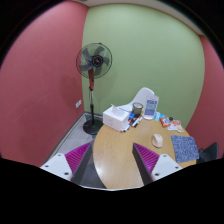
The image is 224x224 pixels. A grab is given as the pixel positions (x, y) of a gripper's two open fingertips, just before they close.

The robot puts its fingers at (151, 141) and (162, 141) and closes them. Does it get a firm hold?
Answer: Yes

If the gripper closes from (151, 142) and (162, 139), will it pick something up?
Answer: Yes

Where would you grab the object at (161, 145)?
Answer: [[151, 141], [163, 142]]

